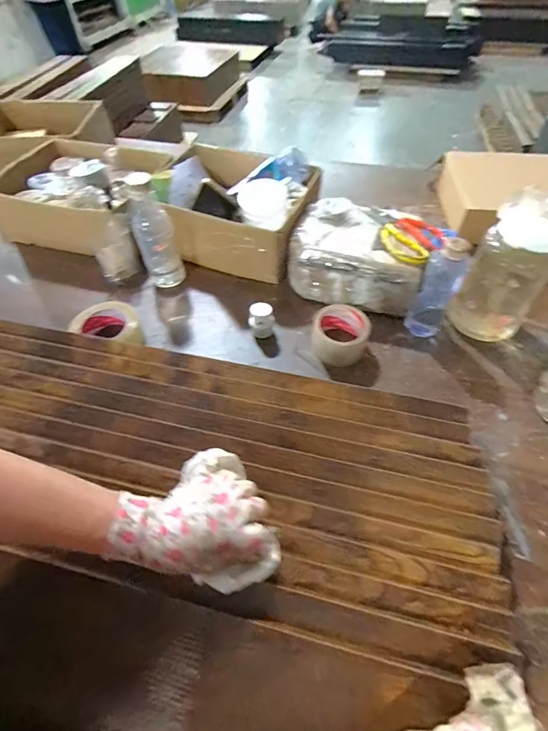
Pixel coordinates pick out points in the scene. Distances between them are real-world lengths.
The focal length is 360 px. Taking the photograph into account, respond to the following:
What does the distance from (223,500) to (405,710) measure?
23.6 centimetres

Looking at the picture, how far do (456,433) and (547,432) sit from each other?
16.8 cm

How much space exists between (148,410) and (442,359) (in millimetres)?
466

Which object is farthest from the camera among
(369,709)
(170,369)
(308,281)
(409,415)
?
(308,281)

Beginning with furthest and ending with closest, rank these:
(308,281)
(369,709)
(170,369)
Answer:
(308,281), (170,369), (369,709)

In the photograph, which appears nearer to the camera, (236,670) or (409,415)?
(236,670)

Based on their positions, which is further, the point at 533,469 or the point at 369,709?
the point at 533,469

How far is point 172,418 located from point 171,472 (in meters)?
0.07

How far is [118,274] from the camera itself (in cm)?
68.7

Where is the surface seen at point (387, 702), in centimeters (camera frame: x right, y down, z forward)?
(10.0, 29.3, 33.8)

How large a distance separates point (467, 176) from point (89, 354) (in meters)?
0.90

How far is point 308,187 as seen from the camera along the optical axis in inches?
27.04

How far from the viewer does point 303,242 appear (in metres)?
0.62

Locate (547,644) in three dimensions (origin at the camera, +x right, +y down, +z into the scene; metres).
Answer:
(0.285, 0.288, 0.395)

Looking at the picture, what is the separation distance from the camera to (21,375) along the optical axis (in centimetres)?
52.2

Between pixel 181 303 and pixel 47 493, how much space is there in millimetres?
417

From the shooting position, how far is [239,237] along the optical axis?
2.165 ft

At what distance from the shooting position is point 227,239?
2.203 ft

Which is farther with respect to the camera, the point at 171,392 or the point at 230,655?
the point at 171,392

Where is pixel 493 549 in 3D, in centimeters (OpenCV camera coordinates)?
(23.0, 19.0, 39.1)

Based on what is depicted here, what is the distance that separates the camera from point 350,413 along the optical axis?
484 millimetres

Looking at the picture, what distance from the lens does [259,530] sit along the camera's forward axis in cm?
36.8

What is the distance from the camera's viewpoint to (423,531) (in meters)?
0.40
